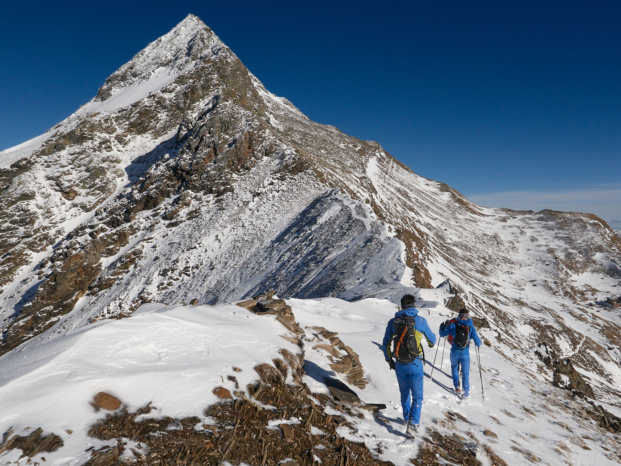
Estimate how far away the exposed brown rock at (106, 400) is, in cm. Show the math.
Edges: (91, 401), (121, 403)
Physical size ≈ 40.9 cm
Size in the image = √((121 − 91)² + (403 − 401)²) = 30 px
Focal length ≈ 320 px
Distance = focal length × physical size / size in the image = 320 × 40.9 / 30 = 436.3 cm
